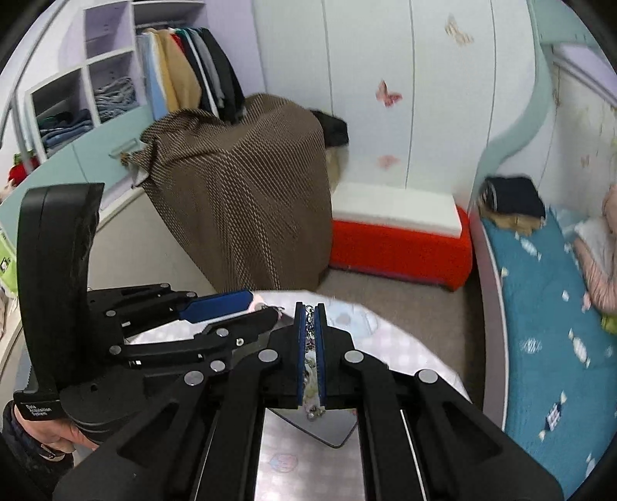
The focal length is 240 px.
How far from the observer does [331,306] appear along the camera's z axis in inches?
12.96

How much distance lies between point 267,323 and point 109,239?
2.565ft

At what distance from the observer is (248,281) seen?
2.443 ft

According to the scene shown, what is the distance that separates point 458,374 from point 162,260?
4.339 feet

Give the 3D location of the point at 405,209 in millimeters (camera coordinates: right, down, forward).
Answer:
(447, -193, 1022)

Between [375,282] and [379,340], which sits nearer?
[379,340]

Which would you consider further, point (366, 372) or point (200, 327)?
point (200, 327)

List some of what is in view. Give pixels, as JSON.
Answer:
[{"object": "silver chain", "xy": [309, 328]}]

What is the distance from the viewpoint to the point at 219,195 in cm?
58.8

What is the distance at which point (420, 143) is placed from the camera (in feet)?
3.222

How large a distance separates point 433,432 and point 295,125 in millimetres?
825

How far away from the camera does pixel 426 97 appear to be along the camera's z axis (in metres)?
0.816

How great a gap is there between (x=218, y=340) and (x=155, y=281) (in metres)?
0.898

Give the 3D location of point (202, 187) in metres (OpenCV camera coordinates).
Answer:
(-0.301, -0.181, 0.612)

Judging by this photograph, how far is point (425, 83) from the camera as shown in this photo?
773mm

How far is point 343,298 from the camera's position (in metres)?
1.167

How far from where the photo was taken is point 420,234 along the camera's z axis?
0.947 meters

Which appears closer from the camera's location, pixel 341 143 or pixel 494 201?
pixel 494 201
